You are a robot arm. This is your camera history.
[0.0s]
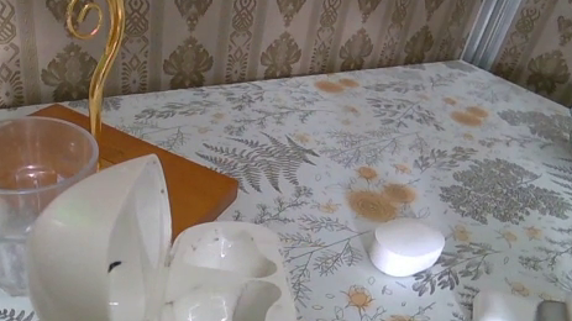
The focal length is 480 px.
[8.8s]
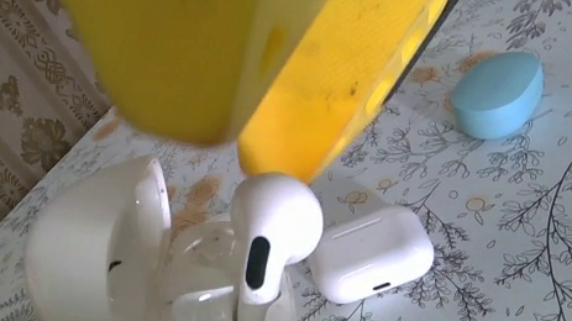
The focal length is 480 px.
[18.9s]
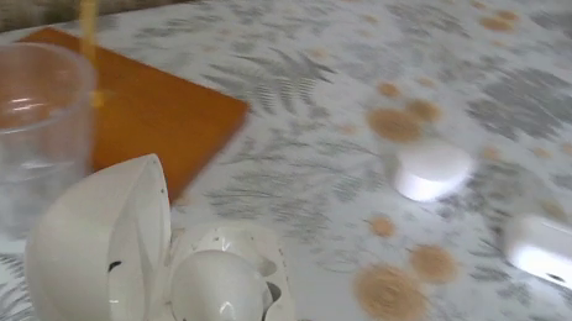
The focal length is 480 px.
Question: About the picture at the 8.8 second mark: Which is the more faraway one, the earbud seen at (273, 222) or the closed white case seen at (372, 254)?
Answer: The closed white case is deeper.

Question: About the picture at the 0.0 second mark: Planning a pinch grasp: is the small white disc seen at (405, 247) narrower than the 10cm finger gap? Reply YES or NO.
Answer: YES

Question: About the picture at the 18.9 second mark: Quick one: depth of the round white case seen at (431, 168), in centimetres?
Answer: 32.7cm from the camera.

